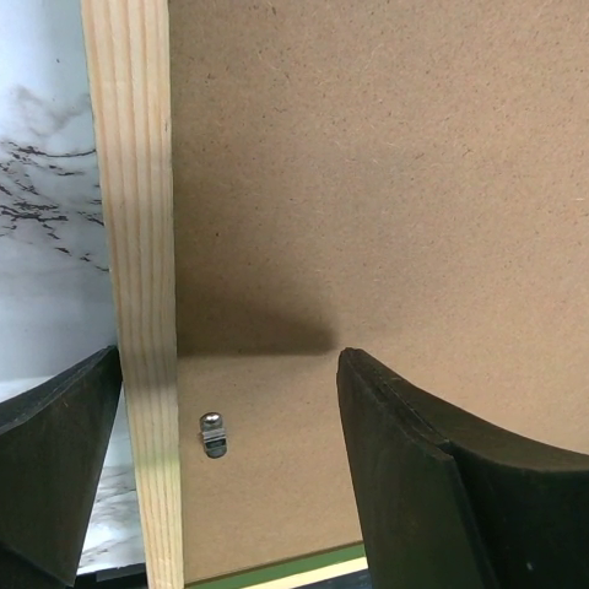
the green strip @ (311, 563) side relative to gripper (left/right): Right
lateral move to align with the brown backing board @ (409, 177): Right: 5.0 cm
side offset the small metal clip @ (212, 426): Left: 0.8 cm
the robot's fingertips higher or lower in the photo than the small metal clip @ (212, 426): Higher
